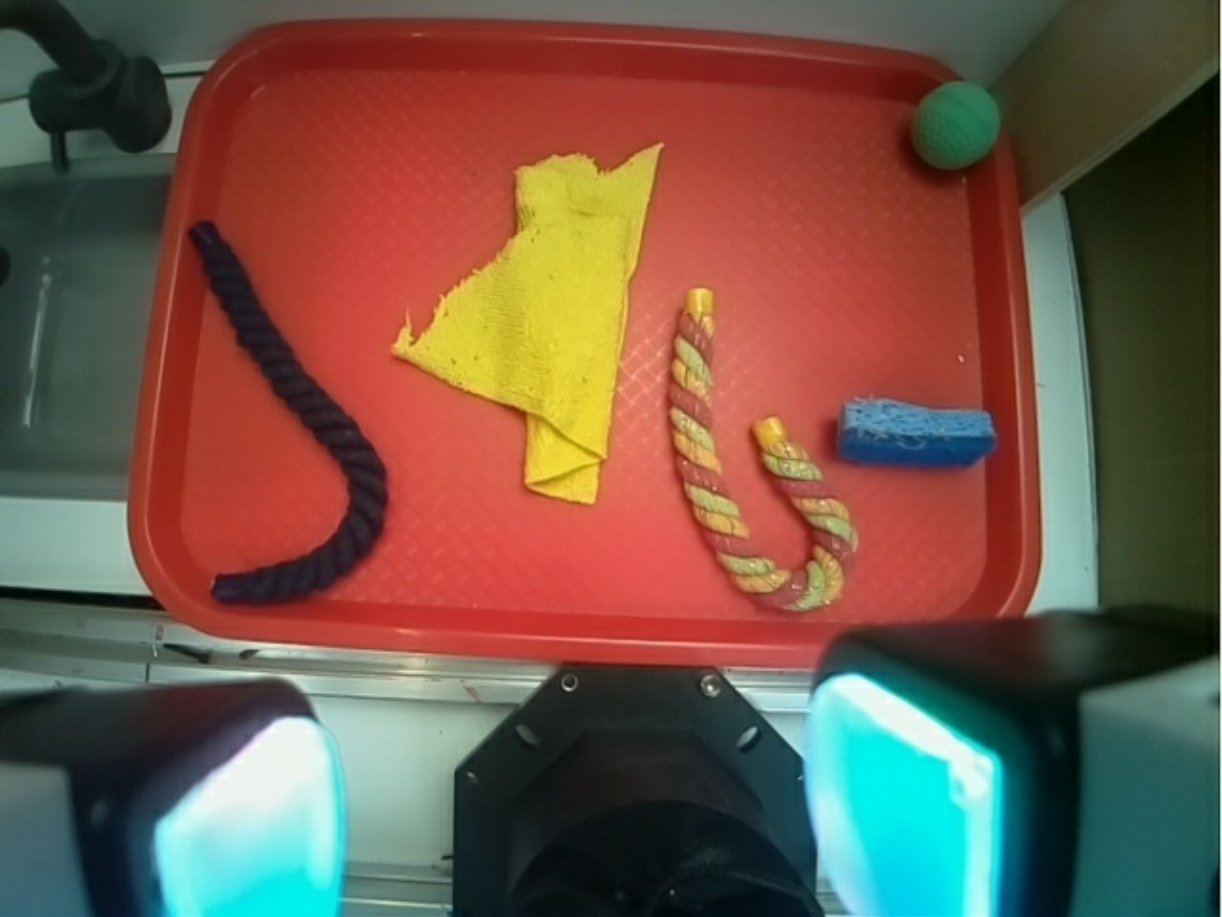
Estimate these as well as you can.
How wide should I open the fingers to get around the blue sponge seen at (884, 430) in inches? 1.1 inches
Along whichever side is longest, how long is the blue sponge seen at (884, 430) in inches? 2.9 inches
How wide do my fingers need to spread to hold the green ball seen at (957, 123) in inches? 1.7 inches
What's the z-distance of the red tray seen at (354, 151) from the camera in inches? 12.5 inches
